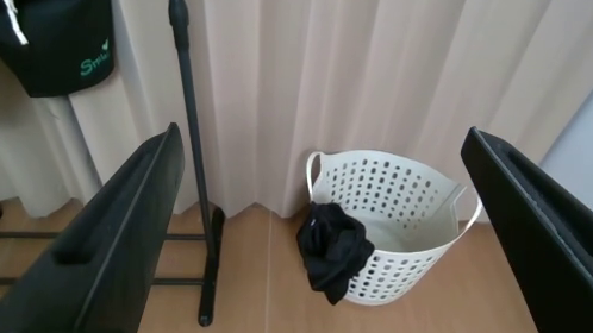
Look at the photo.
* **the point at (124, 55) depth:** 95 cm
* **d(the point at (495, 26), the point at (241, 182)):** 86 cm
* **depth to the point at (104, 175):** 120 cm
